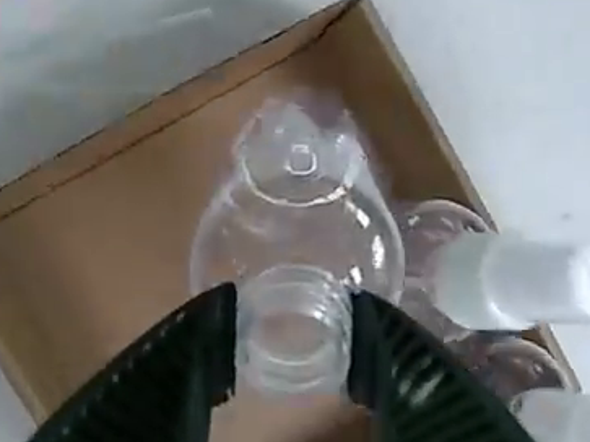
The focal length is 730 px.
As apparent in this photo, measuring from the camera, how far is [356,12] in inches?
9.62

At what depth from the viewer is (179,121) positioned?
273mm

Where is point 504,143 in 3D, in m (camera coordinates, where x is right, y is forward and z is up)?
(0.084, 0.291, 0.031)

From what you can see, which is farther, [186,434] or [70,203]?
[70,203]

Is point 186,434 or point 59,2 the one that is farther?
point 59,2

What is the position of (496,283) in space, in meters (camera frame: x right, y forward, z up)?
(0.049, 0.175, -0.015)

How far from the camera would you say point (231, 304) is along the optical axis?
13.3 centimetres

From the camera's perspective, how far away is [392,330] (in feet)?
0.404

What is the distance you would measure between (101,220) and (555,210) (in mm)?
177

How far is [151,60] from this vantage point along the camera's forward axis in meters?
0.273

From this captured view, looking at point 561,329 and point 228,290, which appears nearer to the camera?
point 228,290

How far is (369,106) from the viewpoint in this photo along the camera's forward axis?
0.871ft

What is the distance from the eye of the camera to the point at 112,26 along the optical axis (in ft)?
0.892

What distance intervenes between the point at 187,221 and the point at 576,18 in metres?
0.177

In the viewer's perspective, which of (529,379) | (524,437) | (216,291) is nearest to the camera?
(524,437)

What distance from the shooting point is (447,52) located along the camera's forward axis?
0.289m

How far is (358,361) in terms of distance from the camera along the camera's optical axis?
12.6 centimetres

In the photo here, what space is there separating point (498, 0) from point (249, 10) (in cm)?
10.0

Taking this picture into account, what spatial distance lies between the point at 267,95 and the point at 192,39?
0.111 feet

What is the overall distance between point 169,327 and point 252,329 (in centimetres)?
1.5

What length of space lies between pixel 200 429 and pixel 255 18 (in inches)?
7.97

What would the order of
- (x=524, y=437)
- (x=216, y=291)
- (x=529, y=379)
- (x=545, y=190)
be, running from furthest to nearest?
(x=545, y=190), (x=529, y=379), (x=216, y=291), (x=524, y=437)

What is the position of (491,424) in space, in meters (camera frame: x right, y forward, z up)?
(0.027, 0.101, -0.028)
